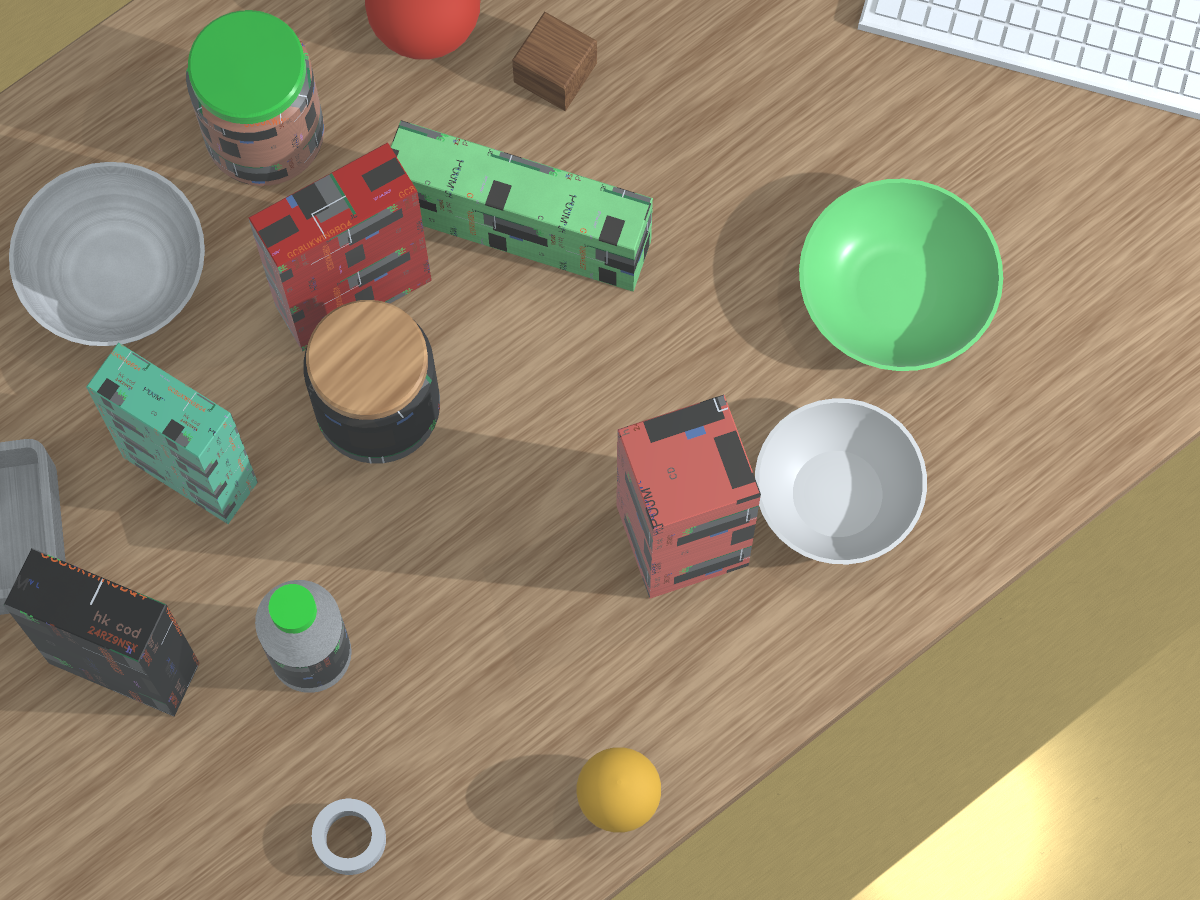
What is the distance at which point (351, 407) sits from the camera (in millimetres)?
2100

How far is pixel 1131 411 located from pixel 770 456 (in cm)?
25.9

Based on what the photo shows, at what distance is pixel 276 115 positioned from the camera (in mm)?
2157

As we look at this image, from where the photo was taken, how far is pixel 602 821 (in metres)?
2.094

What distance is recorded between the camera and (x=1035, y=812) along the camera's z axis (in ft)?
9.529

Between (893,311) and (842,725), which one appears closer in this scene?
(893,311)

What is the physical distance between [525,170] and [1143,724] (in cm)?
103.6

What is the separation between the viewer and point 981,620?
9.697ft

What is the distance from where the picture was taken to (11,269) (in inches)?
86.77

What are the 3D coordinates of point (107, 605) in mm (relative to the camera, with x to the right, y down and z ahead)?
(-311, 98, 2001)

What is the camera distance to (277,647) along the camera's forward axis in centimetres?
206.4

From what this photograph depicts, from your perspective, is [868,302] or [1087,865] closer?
[868,302]

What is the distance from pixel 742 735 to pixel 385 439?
12.40 inches

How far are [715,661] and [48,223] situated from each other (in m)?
0.563

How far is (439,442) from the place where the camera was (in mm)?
2210

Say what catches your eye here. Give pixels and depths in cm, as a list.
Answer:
- box [526, 206]: 216.7 cm

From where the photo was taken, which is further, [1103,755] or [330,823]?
[1103,755]

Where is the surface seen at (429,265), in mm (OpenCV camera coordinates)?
(-121, -131, 2247)
